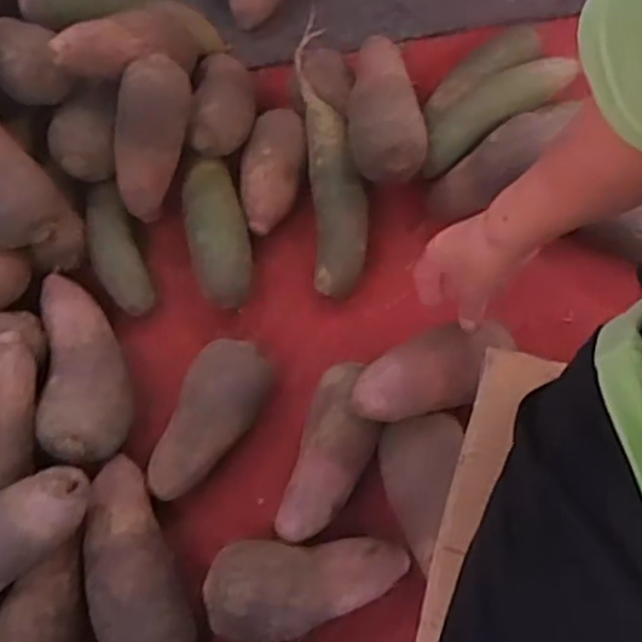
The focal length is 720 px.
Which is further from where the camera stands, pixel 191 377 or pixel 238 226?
pixel 238 226

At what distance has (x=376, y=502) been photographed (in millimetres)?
655

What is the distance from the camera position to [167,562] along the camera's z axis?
2.025ft

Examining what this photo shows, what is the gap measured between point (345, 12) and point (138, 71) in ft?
1.036

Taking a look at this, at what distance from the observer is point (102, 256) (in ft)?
2.384

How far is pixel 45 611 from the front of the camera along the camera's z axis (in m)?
0.601

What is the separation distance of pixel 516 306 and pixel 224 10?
487 millimetres

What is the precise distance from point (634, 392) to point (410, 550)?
13.48 inches

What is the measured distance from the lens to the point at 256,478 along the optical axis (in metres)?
0.693

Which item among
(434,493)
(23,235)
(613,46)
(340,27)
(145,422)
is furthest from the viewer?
(340,27)

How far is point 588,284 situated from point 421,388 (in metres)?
0.251

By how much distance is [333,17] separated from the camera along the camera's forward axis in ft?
2.720

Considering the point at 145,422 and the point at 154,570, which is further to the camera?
the point at 145,422

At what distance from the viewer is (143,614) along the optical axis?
1.899 ft

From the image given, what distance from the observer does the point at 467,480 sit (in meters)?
0.478

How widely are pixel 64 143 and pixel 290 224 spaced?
0.240 meters

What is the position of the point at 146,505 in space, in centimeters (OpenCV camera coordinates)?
(-15.4, 16.4, 64.8)

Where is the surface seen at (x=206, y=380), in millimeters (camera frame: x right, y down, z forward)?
(-103, 53, 650)

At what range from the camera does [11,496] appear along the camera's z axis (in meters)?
0.576

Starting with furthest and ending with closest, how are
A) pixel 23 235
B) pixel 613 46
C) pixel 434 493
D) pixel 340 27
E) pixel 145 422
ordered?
pixel 340 27, pixel 145 422, pixel 23 235, pixel 434 493, pixel 613 46

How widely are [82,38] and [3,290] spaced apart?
24.2 centimetres

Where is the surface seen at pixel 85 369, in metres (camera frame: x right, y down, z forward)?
(-0.214, 0.044, 0.660)

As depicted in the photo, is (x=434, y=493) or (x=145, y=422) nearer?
(x=434, y=493)
